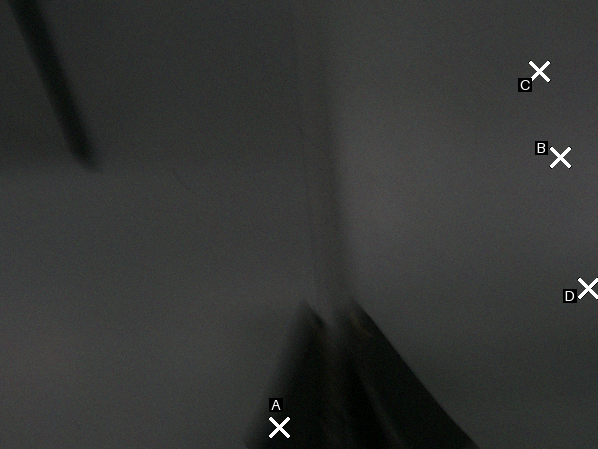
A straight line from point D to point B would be 37 millimetres long.
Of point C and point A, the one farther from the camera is point C.
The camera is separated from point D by 113 millimetres.
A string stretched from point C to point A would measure 126 millimetres.
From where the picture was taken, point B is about 124 millimetres away.
